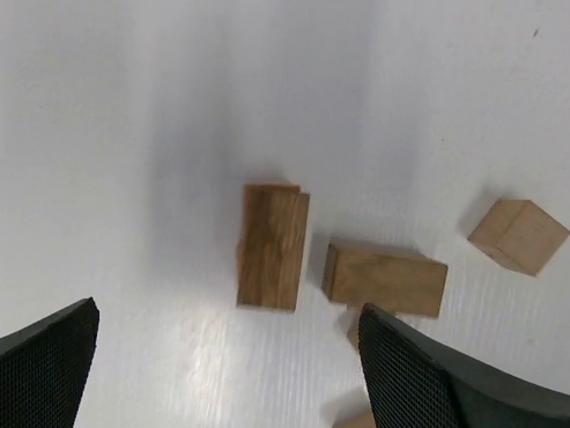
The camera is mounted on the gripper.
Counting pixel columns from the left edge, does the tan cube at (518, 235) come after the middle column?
yes
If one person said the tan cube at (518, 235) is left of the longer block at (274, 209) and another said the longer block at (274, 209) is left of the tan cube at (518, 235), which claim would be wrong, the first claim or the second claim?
the first claim
